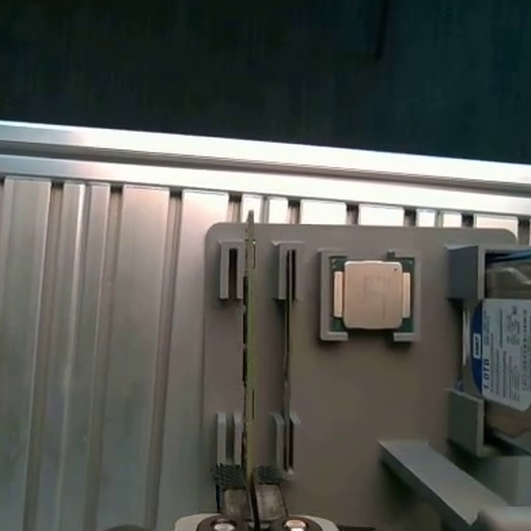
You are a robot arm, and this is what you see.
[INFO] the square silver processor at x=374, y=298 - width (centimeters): 3.9
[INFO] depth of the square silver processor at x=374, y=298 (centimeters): 33.9
